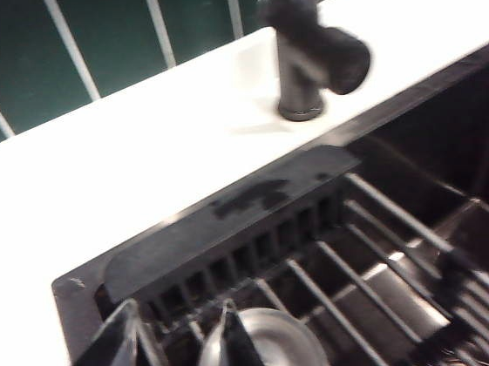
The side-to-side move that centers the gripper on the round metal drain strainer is 0.045 m to the right.
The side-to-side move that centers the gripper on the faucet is 0.066 m to the right.
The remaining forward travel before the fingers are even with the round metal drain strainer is 0.116 m.
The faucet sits 0.282 m from the camera.
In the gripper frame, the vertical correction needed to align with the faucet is 0.014 m up.
